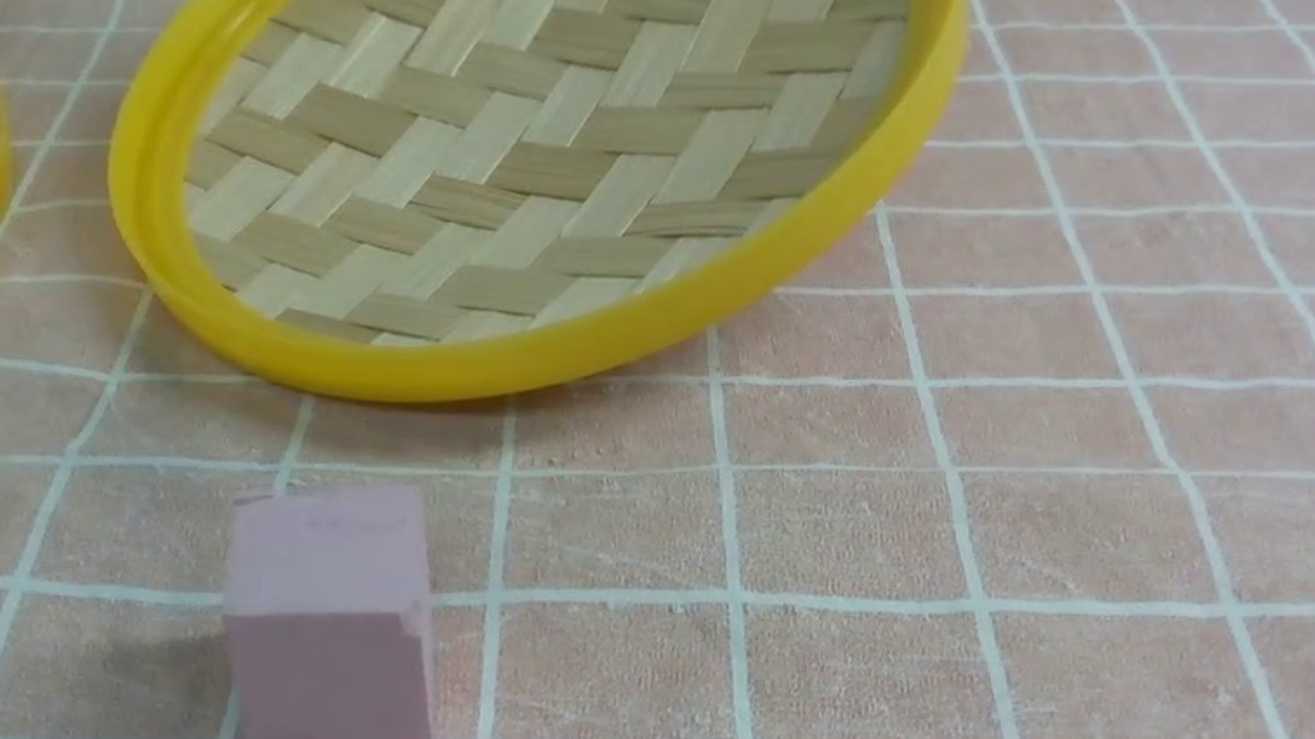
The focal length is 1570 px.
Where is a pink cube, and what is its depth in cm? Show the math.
Pixel: (330, 618)
Endpoints: (224, 621), (429, 618)
Apparent size = sqrt((429 - 224)^2 + (621 - 618)^2) = 205 px
Actual size: about 3.5 cm
Depth = focal length * actual size / apparent size = 1570 * 3.5 / 205 = 26.8 cm
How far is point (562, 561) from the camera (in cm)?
32.8
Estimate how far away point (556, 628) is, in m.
0.31
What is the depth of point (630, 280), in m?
0.36
